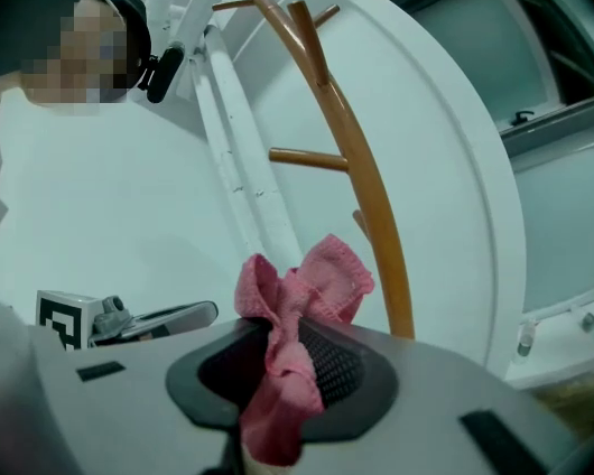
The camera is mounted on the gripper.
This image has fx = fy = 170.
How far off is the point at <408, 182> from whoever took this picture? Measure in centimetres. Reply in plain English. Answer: The distance between the lens and the point at <408, 182> is 43.1 cm.
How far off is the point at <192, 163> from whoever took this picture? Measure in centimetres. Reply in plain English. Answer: The distance between the lens and the point at <192, 163> is 76.5 cm.
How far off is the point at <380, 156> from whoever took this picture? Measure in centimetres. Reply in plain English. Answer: The distance between the lens and the point at <380, 156> is 45.7 cm.
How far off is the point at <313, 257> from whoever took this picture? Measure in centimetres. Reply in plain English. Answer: The distance between the lens and the point at <313, 257> is 11.7 cm.
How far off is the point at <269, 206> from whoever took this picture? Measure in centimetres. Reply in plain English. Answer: The distance between the lens and the point at <269, 206> is 51.7 cm.
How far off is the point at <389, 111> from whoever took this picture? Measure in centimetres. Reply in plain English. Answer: The distance between the lens and the point at <389, 111> is 39.2 cm.
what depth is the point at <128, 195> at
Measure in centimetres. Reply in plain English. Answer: The point at <128, 195> appears at a camera distance of 52.8 cm.
